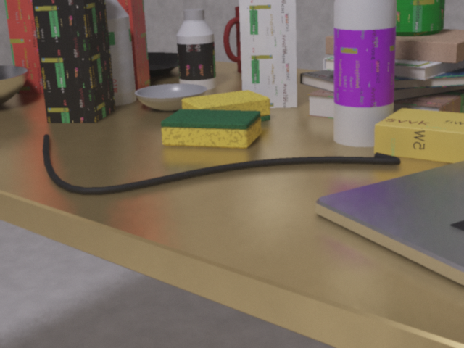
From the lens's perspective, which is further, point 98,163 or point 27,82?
point 27,82

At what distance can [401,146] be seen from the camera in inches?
25.61

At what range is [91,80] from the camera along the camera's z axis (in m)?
0.822

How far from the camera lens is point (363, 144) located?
69.2cm

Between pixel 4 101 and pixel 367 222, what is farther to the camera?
pixel 4 101

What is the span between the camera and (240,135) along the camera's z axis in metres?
0.700

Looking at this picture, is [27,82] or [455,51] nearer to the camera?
[455,51]

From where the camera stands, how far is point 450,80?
76.4cm

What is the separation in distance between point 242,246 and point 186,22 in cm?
58.6

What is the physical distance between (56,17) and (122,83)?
0.480 feet

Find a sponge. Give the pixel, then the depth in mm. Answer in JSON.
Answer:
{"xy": [211, 128], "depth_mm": 708}

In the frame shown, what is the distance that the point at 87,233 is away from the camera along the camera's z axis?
537 mm

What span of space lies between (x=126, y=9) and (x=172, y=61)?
251 millimetres

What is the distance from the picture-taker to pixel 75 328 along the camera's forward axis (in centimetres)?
174.5

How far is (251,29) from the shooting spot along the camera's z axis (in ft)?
2.777

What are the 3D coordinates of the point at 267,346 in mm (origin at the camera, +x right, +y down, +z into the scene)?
(84, 403, 1629)

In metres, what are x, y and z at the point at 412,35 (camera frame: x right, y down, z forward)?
(0.213, -0.163, 0.820)

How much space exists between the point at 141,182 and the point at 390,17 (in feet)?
0.932
